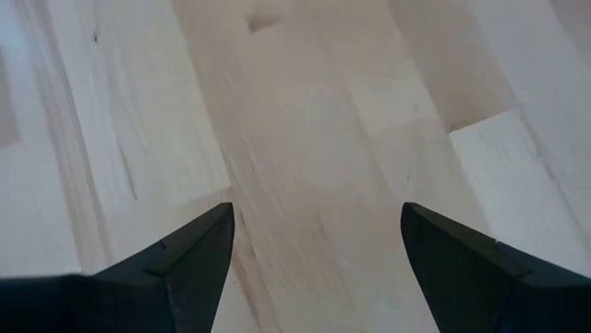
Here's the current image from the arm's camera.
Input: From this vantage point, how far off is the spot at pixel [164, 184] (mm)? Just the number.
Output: 205
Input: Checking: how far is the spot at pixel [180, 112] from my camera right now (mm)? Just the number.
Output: 210
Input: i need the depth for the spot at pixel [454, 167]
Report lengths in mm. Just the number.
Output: 186
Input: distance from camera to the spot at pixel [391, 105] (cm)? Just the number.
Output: 19.5
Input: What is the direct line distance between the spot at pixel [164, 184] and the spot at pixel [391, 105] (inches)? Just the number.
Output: 6.4
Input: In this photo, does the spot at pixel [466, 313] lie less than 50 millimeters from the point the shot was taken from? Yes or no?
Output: No.
